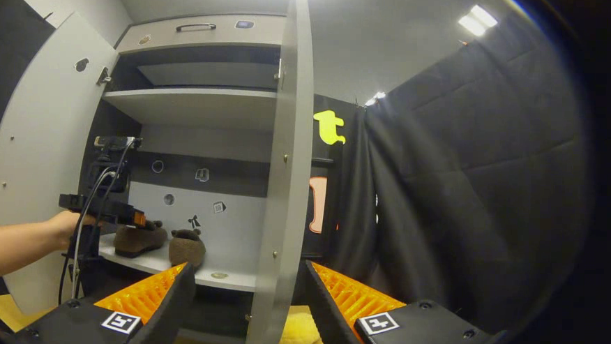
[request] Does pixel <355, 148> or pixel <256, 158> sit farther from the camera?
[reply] pixel <355, 148>
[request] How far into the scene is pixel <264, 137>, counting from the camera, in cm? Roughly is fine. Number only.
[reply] 76
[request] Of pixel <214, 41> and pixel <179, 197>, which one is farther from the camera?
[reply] pixel <179, 197>
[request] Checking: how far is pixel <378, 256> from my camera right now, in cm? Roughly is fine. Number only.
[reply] 110
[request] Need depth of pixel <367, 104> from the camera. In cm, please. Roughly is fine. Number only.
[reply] 154
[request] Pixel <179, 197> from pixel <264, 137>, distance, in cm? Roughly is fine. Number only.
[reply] 37
